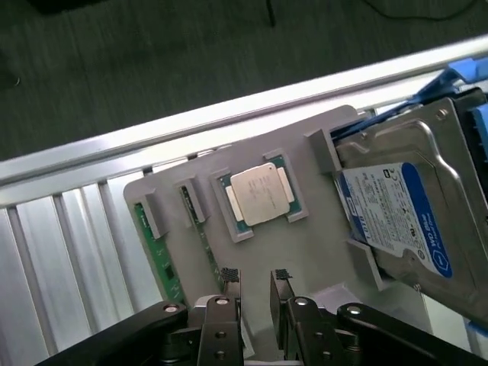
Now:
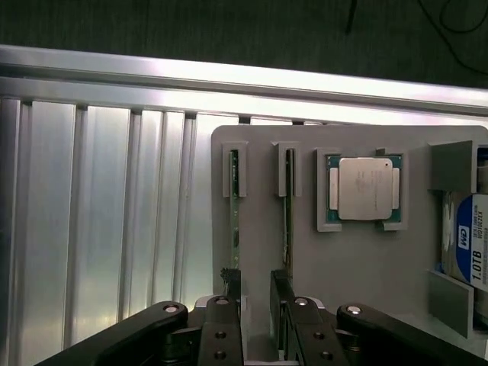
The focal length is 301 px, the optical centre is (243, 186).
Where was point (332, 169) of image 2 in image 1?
[227, 188]
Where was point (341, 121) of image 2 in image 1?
[228, 142]
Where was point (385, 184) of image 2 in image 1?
[275, 185]
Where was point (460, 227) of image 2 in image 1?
[347, 199]
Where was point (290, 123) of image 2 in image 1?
[186, 160]
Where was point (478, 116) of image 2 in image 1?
[342, 96]
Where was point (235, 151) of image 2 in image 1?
[139, 203]
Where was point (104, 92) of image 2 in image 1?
[25, 189]
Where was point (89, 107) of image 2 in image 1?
[17, 206]
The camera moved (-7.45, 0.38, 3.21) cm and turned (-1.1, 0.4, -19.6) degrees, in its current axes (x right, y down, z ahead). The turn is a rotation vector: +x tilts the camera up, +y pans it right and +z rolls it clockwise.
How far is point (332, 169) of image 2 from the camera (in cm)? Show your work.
In image 1: (227, 188)
Lens distortion: small
Without the rotation = (227, 188) rotated by (1.1, -0.4, 19.6) degrees = (226, 176)
Disparity in x = 226 - 332 = -106 px
Pixels from centre = 226 - 243 = -17 px
Depth = (focal length * move right - pixels from centre * move ahead) / disparity = (301 * (-7.45) - (-17) * 3.21) / (-106) = (-2242.45 - (-54.57)) / (-106) = -2187.88 / (-106) = 20.6 cm
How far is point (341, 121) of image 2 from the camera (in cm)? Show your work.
In image 1: (228, 142)
Lens distortion: small
Without the rotation = (228, 142) rotated by (1.1, -0.4, 19.6) degrees = (243, 133)
Disparity in x = 243 - 341 = -98 px
Pixels from centre = 243 - 243 = 0 px
Depth = (focal length * move right - pixels from centre * move ahead) / disparity = (301 * (-7.45) - 0 * 3.21) / (-98) = (-2242.45 - 0) / (-98) = -2242.45 / (-98) = 22.9 cm
